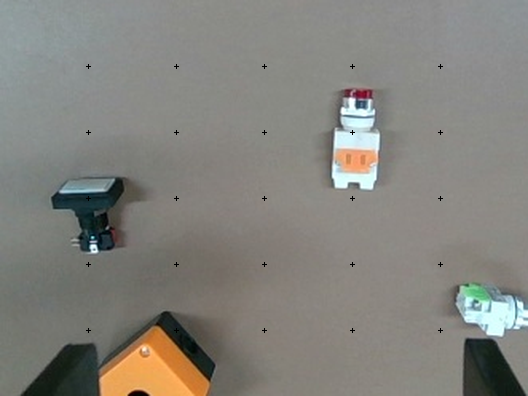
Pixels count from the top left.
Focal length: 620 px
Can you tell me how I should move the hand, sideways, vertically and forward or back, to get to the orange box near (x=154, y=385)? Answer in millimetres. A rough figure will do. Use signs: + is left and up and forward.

[+125, -175, +310]

